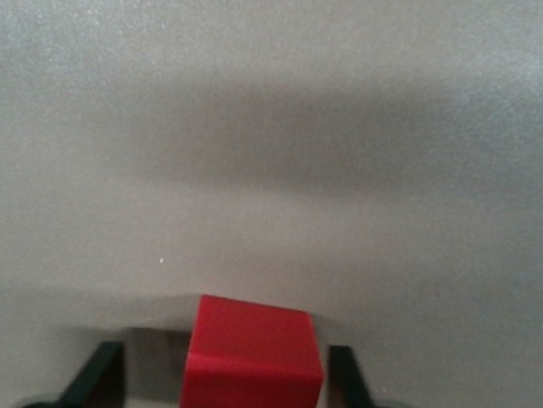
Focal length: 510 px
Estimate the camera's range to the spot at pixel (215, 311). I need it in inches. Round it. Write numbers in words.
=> six inches
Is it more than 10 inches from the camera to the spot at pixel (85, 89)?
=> no
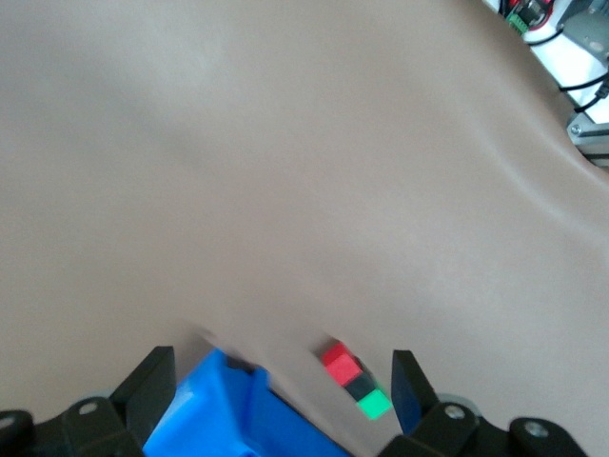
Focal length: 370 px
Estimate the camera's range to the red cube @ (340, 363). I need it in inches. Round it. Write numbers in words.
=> eighteen inches
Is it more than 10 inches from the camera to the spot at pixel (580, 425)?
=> yes
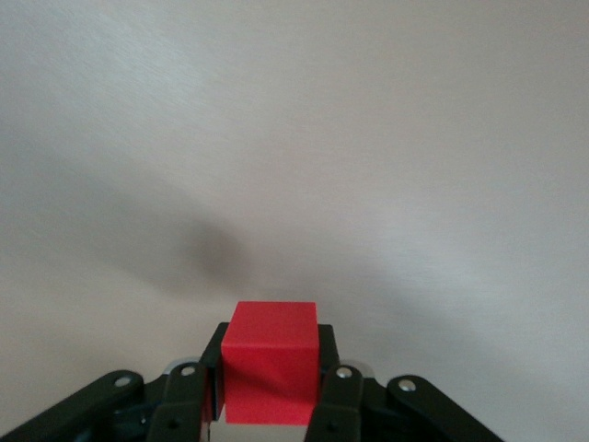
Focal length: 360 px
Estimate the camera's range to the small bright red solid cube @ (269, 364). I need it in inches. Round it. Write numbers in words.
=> five inches
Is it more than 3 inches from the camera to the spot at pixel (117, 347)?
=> yes
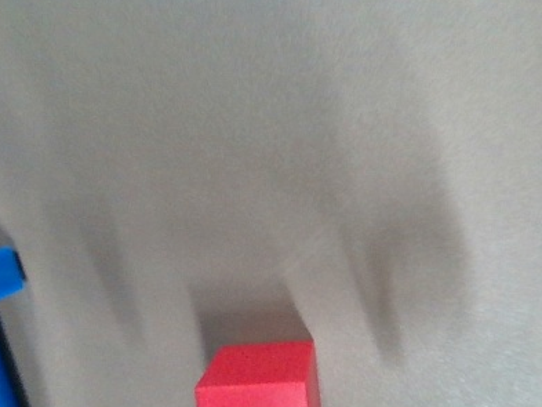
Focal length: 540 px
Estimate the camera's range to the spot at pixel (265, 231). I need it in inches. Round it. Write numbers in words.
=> eight inches
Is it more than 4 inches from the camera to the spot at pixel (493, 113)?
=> yes
